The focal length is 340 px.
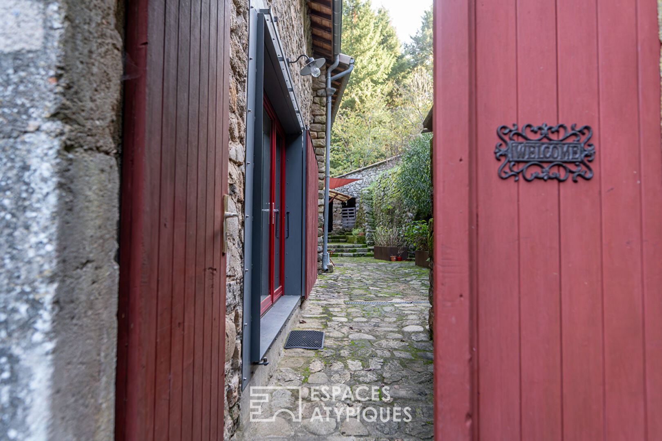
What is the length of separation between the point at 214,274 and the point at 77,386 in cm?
79

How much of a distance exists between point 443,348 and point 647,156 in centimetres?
100

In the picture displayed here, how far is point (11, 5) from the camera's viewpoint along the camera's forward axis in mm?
658

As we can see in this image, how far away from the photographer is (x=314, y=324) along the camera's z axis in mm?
3951

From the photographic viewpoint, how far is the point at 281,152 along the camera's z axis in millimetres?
4438

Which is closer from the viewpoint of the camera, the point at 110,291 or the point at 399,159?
the point at 110,291

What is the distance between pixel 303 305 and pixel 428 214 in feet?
24.8

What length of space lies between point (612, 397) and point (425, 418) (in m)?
1.14

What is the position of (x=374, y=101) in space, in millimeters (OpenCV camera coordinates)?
(2664, -7361, 21172)

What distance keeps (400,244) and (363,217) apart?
12.0 ft

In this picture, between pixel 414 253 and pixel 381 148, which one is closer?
pixel 414 253

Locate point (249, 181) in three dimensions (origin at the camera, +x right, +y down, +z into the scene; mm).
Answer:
(-516, -245, 2170)

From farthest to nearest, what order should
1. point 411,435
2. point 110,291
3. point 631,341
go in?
1. point 411,435
2. point 631,341
3. point 110,291

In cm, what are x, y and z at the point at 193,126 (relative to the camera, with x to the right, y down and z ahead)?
(-50, -34, 123)

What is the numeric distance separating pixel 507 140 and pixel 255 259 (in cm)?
161

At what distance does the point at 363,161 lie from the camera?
21812 millimetres

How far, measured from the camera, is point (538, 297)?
1.24m

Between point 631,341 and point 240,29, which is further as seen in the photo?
point 240,29

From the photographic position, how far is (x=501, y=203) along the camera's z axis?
126cm

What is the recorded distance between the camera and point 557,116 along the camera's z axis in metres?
1.26

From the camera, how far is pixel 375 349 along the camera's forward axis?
317cm

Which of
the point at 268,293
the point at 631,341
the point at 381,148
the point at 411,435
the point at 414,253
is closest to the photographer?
the point at 631,341

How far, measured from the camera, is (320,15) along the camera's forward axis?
585 centimetres
